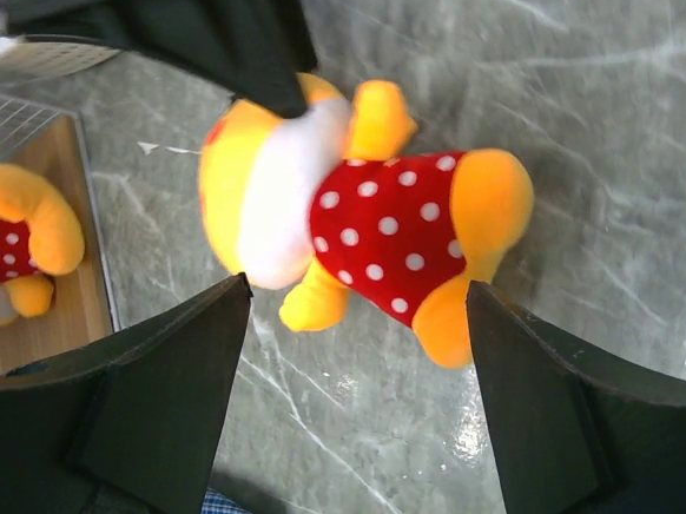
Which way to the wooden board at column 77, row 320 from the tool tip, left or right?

left

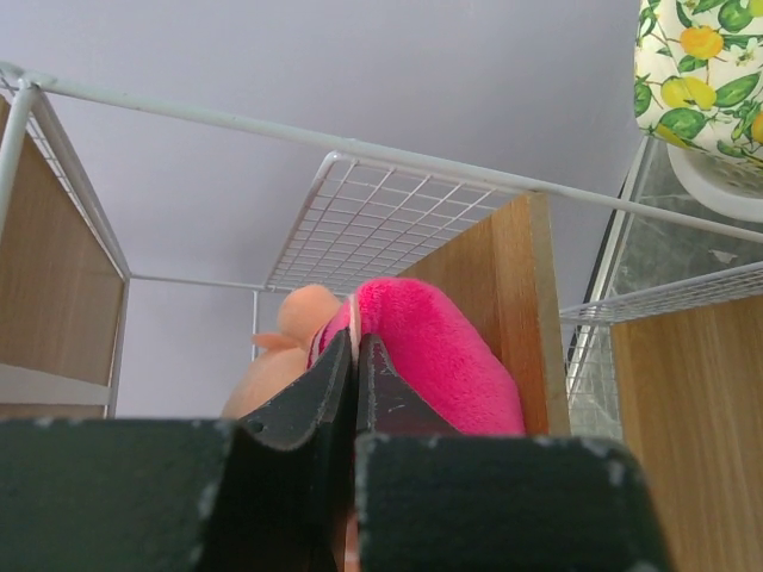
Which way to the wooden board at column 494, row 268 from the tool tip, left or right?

right

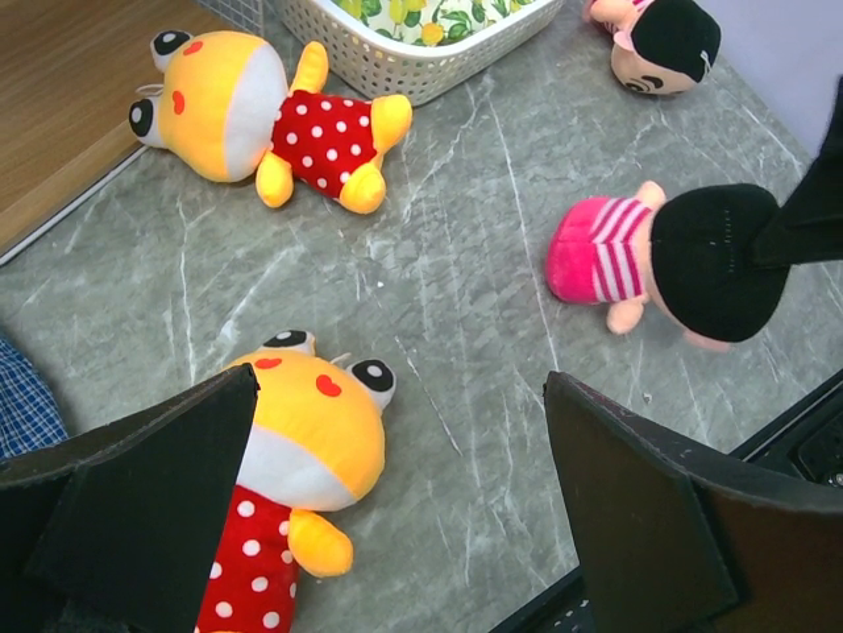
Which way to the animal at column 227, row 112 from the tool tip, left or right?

left

